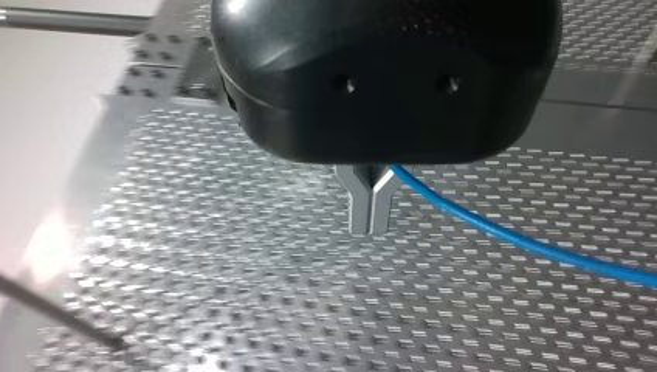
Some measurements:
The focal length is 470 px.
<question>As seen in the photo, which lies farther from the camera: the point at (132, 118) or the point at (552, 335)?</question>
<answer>The point at (132, 118).</answer>
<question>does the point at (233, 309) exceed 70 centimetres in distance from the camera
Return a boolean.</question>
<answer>False</answer>
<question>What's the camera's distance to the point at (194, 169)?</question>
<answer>Approx. 48.4 centimetres.</answer>
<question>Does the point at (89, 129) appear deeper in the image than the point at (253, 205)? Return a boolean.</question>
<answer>True</answer>
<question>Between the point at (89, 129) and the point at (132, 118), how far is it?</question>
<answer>Approx. 10.0 centimetres.</answer>
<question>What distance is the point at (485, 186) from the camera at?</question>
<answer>Approx. 45.0 centimetres.</answer>
